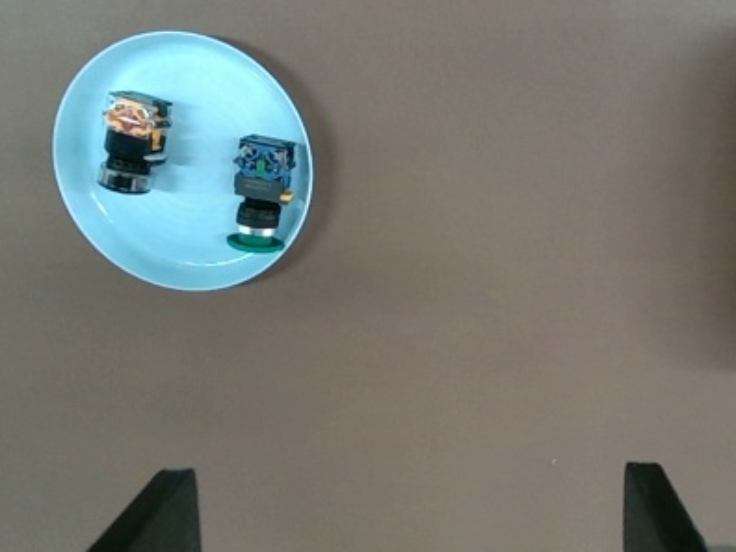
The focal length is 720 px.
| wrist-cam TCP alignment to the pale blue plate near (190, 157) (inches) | 7.3 to the left, 2.6 up |
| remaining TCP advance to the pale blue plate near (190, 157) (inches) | 14.2 |
